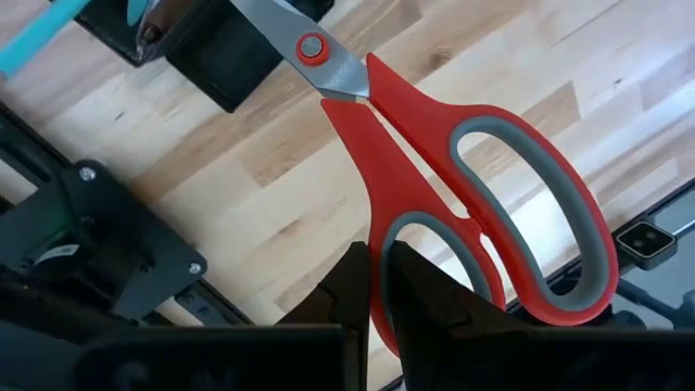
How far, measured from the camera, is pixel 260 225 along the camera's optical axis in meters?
0.321

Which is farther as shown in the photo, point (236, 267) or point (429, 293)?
point (236, 267)

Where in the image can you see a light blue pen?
[43,32]

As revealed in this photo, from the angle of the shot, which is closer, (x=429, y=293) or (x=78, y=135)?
(x=429, y=293)

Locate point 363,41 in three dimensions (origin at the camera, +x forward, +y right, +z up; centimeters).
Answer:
(28.0, 1.1, 12.6)

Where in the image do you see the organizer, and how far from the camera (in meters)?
[222,49], 0.251 meters

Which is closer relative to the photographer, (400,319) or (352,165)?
(400,319)

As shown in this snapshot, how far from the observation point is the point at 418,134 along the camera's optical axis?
0.105 metres

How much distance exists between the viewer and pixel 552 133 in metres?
0.368

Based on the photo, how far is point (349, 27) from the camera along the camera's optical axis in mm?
273

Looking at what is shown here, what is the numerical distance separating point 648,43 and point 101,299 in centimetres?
53.0

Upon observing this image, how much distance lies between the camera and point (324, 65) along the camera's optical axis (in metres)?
0.105

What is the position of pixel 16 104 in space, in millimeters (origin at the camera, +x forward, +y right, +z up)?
(236, -225, 64)

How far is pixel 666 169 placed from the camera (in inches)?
17.26

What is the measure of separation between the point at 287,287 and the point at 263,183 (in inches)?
4.56

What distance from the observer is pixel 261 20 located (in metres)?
0.103

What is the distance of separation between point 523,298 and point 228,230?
10.51 inches

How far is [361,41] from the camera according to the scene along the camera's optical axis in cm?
27.9

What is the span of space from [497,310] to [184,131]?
26.9cm
